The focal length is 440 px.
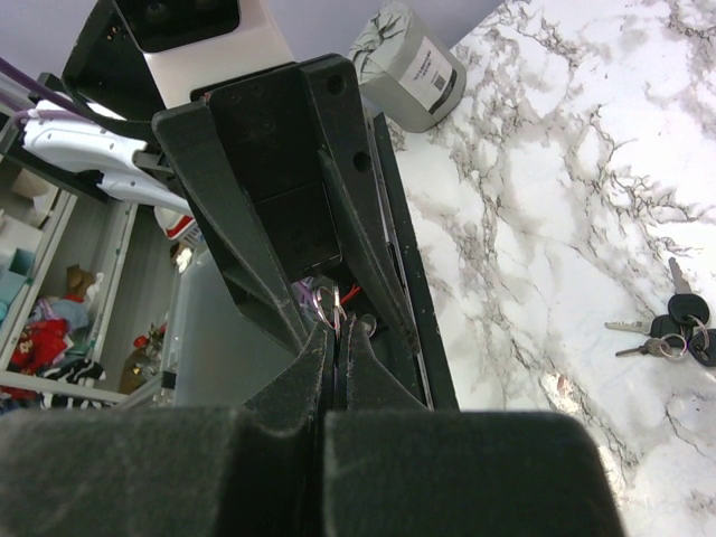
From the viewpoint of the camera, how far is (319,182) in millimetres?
205

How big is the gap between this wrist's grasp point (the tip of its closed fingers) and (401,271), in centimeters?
36.1

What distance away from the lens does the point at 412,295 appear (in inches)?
18.96

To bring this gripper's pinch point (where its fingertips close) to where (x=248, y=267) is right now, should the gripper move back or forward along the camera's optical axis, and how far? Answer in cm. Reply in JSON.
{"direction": "forward", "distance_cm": 2.0}

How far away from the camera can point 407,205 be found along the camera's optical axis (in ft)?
1.766

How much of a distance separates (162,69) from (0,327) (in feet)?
6.186

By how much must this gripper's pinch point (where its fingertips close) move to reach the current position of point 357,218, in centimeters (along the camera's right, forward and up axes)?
(0.5, 3.1, 4.1)

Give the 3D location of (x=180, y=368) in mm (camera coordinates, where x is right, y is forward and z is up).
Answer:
(-329, 797, -178)

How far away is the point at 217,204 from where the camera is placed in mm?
167

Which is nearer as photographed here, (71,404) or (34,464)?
(34,464)

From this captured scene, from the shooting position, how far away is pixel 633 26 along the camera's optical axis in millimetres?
408

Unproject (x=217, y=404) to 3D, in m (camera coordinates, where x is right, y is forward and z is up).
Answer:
(-0.218, 0.665, -0.203)

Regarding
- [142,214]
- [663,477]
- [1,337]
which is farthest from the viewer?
[142,214]

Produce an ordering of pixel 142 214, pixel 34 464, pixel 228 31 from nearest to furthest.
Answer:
pixel 34 464, pixel 228 31, pixel 142 214

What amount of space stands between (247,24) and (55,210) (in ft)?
7.072

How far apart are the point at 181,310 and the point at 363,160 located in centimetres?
80.8

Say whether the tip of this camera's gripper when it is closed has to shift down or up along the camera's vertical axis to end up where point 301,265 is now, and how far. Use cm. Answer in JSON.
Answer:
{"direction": "up", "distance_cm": 2.2}

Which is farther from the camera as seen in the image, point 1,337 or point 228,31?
point 1,337

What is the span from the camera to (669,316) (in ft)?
0.967

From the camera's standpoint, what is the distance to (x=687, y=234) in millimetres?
312

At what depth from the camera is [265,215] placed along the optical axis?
201 millimetres

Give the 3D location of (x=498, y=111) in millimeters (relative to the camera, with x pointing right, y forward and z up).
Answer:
(154, 490, 179)

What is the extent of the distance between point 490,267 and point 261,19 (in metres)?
0.311

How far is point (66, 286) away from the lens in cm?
203.3

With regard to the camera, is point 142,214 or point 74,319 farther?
point 142,214

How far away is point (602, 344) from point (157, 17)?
1.106ft
